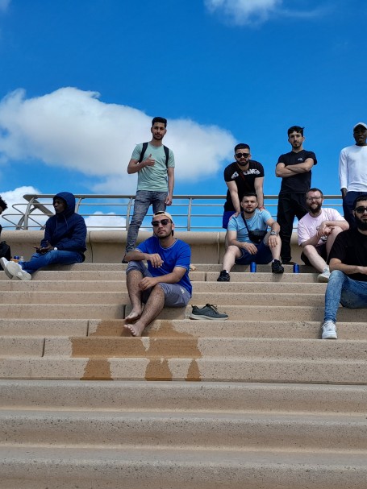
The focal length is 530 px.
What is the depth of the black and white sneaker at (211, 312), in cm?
496.9
